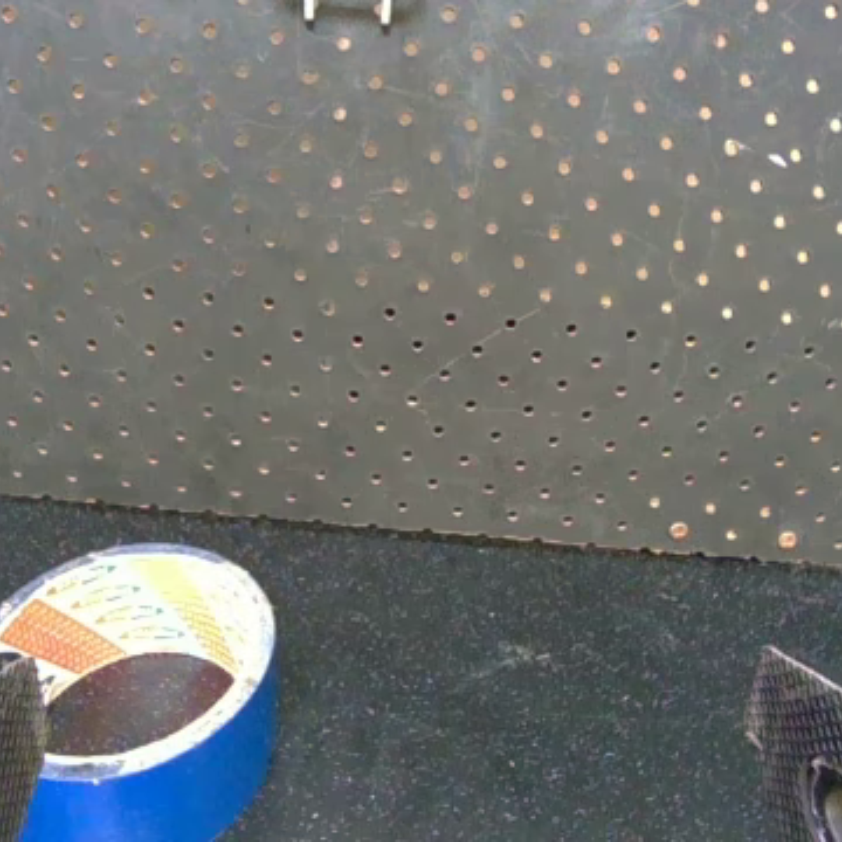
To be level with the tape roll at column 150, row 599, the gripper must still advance 13.5 cm.
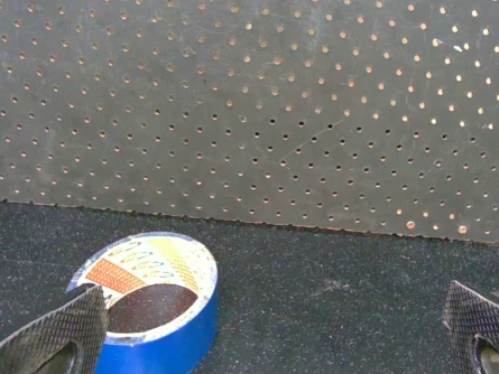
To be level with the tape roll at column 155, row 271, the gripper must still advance 13.7 cm.
